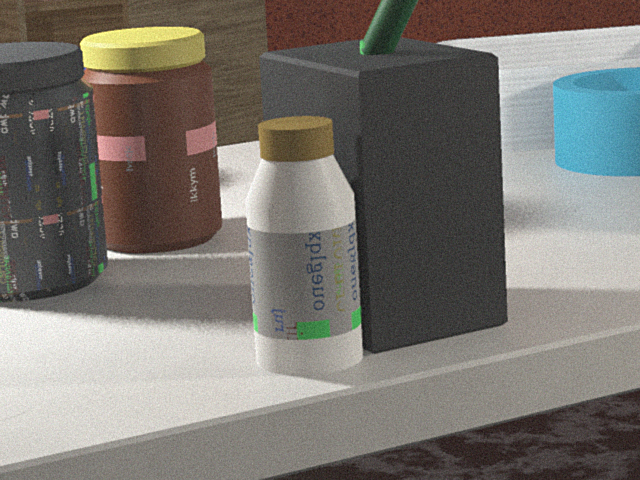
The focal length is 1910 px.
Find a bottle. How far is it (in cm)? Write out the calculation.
Location: (303, 252)
Endpoints: (295, 117), (309, 374)
Apparent span = sqrt((309 - 295)**2 + (374 - 117)**2) = 257 px
Real span ~ 10.4 cm
Depth = focal length * real span / apparent span = 1910 * 10.4 / 257 = 77.3 cm
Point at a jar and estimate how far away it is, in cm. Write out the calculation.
Location: (155, 138)
Endpoints: (143, 28), (160, 252)
Apparent span = sqrt((160 - 143)**2 + (252 - 28)**2) = 225 px
Real span ~ 11.8 cm
Depth = focal length * real span / apparent span = 1910 * 11.8 / 225 = 100.2 cm
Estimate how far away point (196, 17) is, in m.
2.990
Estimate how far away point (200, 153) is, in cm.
98.5
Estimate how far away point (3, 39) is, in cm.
278.1
